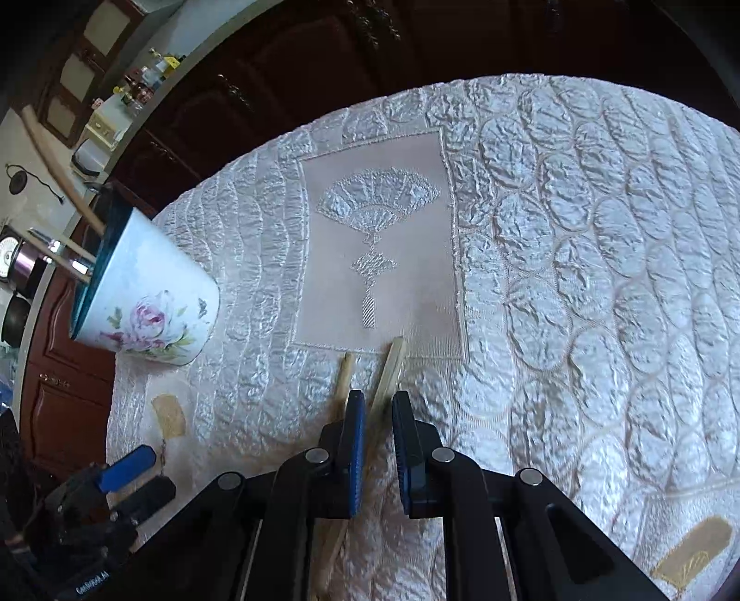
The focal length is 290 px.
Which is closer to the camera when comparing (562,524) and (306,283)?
(562,524)

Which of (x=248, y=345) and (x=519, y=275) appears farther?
(x=248, y=345)

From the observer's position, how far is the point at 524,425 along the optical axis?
3.98 inches

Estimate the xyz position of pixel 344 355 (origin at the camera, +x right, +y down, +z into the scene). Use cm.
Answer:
(-1.4, 1.4, 14.8)

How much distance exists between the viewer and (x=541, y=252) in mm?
118

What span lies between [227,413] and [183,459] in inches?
2.82

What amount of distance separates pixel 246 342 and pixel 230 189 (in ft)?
0.456

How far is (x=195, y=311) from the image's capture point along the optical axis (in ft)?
0.649

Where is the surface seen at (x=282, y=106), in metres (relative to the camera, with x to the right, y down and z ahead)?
(-0.250, -0.619, 0.586)

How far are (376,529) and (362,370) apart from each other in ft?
0.259

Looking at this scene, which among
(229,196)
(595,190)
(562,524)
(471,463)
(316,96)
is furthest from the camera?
(316,96)

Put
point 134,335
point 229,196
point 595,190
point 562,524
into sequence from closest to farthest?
1. point 562,524
2. point 595,190
3. point 134,335
4. point 229,196

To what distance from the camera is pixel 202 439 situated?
17.2 cm

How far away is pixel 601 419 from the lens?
0.283ft

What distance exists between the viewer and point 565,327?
0.107m

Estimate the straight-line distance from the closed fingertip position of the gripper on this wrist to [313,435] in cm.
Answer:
3.8

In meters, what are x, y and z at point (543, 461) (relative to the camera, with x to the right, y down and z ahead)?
(0.069, 0.054, 0.091)

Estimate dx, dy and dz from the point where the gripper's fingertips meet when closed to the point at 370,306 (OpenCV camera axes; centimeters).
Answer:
(-0.2, -4.8, 2.1)

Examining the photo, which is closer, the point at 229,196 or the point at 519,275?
the point at 519,275

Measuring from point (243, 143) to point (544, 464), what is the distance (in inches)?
39.84

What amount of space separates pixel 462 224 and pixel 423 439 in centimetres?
10.8

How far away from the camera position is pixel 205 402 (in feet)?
0.599

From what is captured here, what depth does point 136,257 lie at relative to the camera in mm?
138

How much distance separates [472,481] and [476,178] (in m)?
0.142

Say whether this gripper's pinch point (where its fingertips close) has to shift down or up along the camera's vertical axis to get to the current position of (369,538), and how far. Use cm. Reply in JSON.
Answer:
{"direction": "down", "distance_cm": 6.2}

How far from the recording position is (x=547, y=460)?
0.091 meters

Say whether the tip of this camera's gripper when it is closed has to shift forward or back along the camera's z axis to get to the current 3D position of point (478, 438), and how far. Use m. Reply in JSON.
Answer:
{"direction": "back", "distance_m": 0.022}
